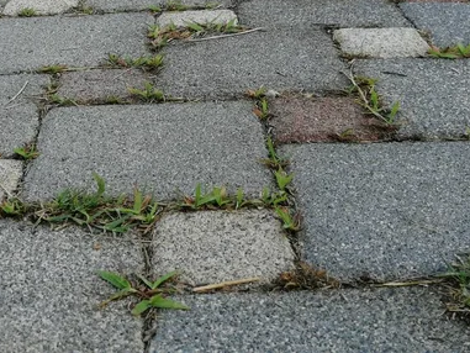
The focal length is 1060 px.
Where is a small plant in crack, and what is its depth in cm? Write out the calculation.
Position in the image: (143, 291)
Opposite edges: (98, 274), (188, 307)
Size in pixels = sqrt((188 - 98)**2 + (307 - 274)**2) = 96 px
Actual size ~ 6.5 cm
Distance from the camera = focal length * actual size / size in pixels = 1060 * 6.5 / 96 = 71.8 cm
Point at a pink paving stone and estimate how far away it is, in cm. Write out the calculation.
Position in the image: (323, 120)
Opposite edges: (272, 116), (390, 130)
Size in pixels = sqrt((390 - 272)**2 + (130 - 116)**2) = 119 px
Actual size ~ 10.2 cm
Distance from the camera = focal length * actual size / size in pixels = 1060 * 10.2 / 119 = 90.9 cm
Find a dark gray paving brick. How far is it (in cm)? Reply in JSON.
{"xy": [410, 206], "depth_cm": 79.1}
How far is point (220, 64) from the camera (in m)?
1.008
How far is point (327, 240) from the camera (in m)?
0.761
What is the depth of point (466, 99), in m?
0.937
